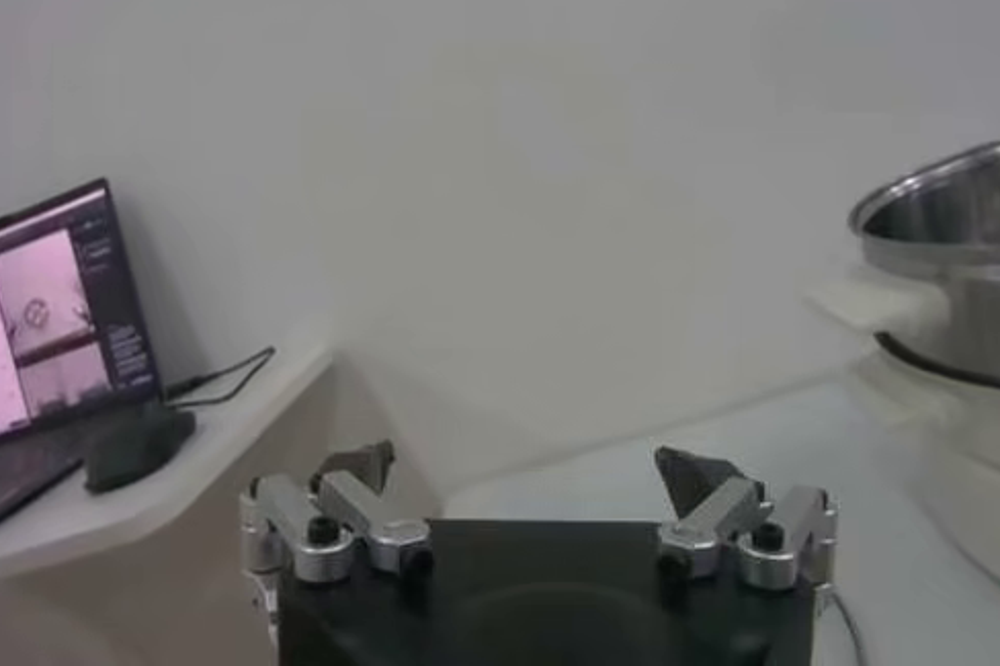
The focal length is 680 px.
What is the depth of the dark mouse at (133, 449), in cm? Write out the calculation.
Physical size ~ 9.3 cm
Endpoints: (86, 479), (192, 413)
Size in pixels = sqrt((192 - 86)**2 + (479 - 413)**2) = 125 px
Distance = focal length * physical size / size in pixels = 680 * 9.3 / 125 = 50.6 cm
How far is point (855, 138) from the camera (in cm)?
64.3
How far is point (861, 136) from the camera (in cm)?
64.2
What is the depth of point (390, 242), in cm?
72.1
